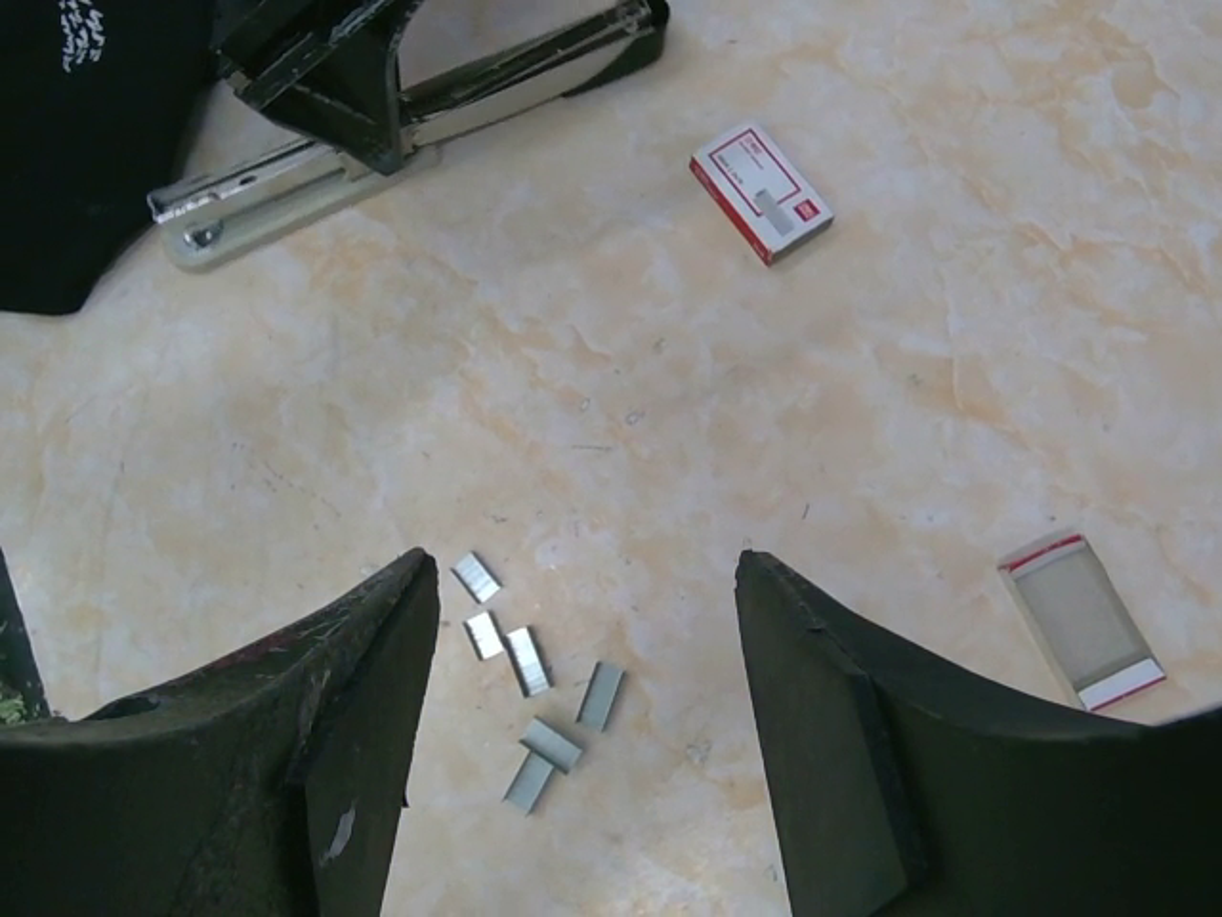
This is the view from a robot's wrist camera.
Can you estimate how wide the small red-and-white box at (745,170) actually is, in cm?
~4.1 cm

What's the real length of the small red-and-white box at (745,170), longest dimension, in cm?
~6.7 cm

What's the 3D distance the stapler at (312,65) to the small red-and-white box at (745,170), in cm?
~20.1 cm

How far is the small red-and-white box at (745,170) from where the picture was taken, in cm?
~37.0 cm

